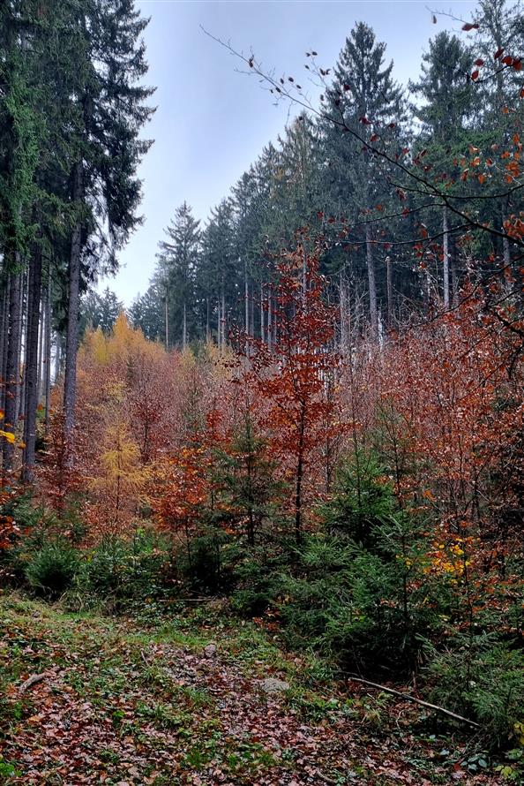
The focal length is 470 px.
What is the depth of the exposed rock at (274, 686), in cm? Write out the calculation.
Endpoints: (260, 685), (289, 686)
True size ≈ 36.1 cm
Size in the image = √((289 - 260)² + (686 - 685)²) = 29 px
Depth = focal length × true size / size in the image = 470 × 36.1 / 29 = 585.1 cm
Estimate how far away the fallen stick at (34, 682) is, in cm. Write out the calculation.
Endpoints: (18, 691), (46, 673)
True size ≈ 34.7 cm
Size in the image = √((46 - 18)² + (691 - 673)²) = 33 px
Depth = focal length × true size / size in the image = 470 × 34.7 / 33 = 494.2 cm
